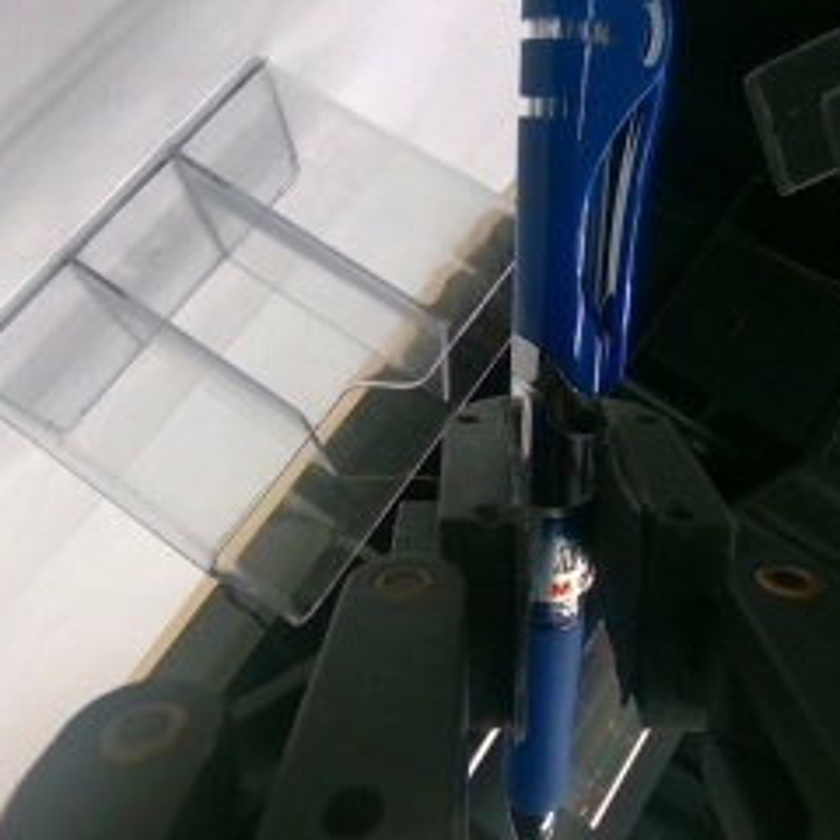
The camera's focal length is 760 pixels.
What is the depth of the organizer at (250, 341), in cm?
20.2
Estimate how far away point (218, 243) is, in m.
0.20
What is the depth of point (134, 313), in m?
0.20
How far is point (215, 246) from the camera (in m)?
0.20
